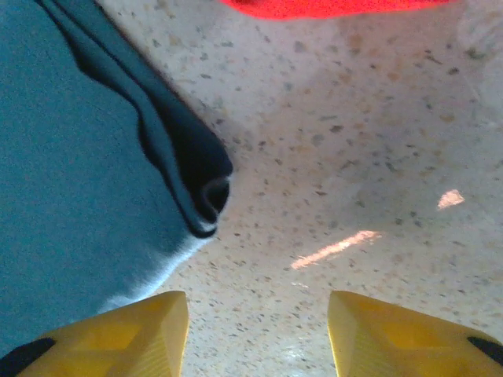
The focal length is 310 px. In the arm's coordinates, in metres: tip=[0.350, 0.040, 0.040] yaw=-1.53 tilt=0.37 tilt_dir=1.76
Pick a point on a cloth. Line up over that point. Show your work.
Cloth: pixel (114, 182)
Spot straight below the gripper: (285, 245)
Offset right in the image ≈ -0.069 m
Offset up in the image ≈ 0.020 m
Image right, in the arm's axes = (cos(yaw), sin(yaw)) = (cos(-1.53), sin(-1.53)) = (0.041, -0.999)
Image up, in the arm's axes = (-sin(yaw), cos(yaw)) = (0.999, 0.041)
Move = offset right · image right + offset up · image up = -0.069 · (0.041, -0.999) + 0.020 · (0.999, 0.041) = (0.017, 0.070) m
New position = tip + move = (0.350, 0.040) + (0.017, 0.070) = (0.367, 0.110) m
Distance to move = √(0.017² + 0.070²) = 0.072 m
Lined up before moving (within 0.02 m)? 0.072 ≥ 0.02, so no
